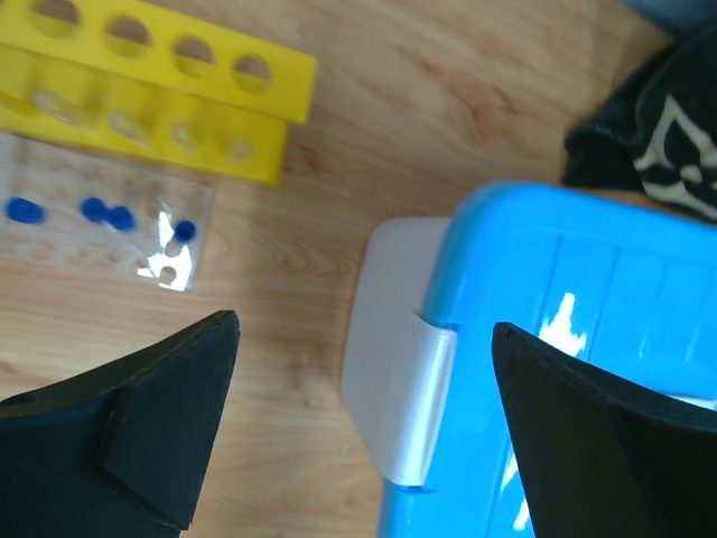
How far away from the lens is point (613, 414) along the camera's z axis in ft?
0.253

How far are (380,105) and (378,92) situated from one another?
11mm

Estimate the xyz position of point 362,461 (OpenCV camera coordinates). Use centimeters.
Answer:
(-0.3, 18.1, 42.0)

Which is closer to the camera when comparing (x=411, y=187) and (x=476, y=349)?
(x=476, y=349)

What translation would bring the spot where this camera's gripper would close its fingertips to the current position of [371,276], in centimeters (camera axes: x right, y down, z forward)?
(0.5, -1.6, 20.7)

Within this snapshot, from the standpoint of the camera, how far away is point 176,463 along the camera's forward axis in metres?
0.105

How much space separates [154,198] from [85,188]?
0.146ft

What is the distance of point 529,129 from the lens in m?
0.418

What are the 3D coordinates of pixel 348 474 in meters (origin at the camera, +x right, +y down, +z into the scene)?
(-0.016, 0.193, 0.417)

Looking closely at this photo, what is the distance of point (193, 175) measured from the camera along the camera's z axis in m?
0.327

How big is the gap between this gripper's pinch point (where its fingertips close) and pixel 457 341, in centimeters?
7.6

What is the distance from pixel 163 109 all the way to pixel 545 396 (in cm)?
30.7

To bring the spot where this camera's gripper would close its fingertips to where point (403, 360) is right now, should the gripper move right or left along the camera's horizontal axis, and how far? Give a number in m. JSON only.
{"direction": "right", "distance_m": 0.020}

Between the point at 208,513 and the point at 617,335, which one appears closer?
the point at 617,335

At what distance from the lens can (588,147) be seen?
426 mm

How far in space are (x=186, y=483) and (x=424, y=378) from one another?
123 mm

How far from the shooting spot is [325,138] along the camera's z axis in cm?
35.6

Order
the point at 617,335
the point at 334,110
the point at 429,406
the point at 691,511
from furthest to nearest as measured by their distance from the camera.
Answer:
the point at 334,110 > the point at 617,335 > the point at 429,406 > the point at 691,511

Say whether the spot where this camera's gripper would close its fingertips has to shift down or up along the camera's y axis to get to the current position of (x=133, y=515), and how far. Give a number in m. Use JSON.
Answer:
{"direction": "down", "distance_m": 0.030}

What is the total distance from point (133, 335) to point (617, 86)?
0.510 metres

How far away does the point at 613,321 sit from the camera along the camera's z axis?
246 mm

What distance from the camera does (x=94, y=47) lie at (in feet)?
0.721

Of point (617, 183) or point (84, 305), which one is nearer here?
point (84, 305)

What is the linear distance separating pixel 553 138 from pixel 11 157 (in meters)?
0.448

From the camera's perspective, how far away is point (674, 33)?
1.496 ft

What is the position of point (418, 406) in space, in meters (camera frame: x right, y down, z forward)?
(0.025, 0.064, 0.210)

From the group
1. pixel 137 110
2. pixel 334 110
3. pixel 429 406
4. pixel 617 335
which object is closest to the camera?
pixel 429 406
